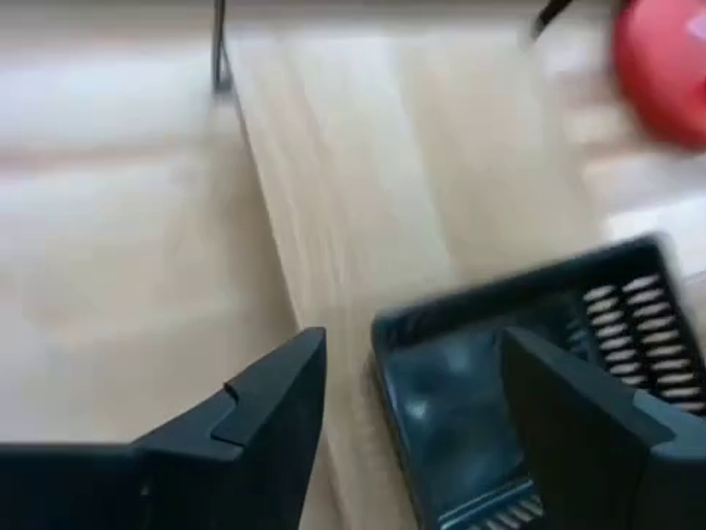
> For this image, determine the depth of the spot at (294, 424). Reply in plain English.
The camera sees the spot at (294, 424) at a depth of 8 centimetres.
> Next, the distance between the spot at (262, 168) and the spot at (189, 321). Reply in plain English.
The direct distance between the spot at (262, 168) and the spot at (189, 321) works out to 9 centimetres.
> i need the depth for the spot at (262, 168)
Reply in plain English.
The depth of the spot at (262, 168) is 23 centimetres.
> How far is the spot at (584, 280) from the spot at (56, 407)? Reply in plain English.
The 3D distance between the spot at (584, 280) and the spot at (56, 407) comes to 26 centimetres.
> How far off is the spot at (47, 398) from whoever took this picture? Reply in plain English.
The camera is separated from the spot at (47, 398) by 22 centimetres.
